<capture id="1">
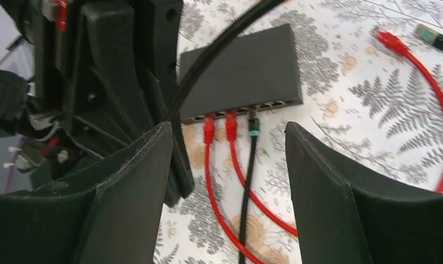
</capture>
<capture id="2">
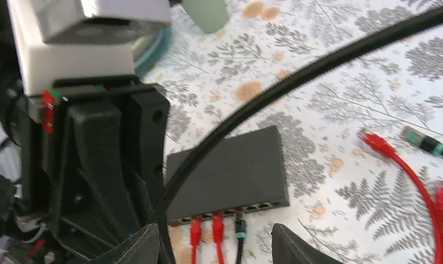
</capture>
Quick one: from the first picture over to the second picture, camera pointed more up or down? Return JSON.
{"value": "up"}
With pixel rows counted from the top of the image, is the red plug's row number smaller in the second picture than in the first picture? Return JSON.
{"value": "no"}
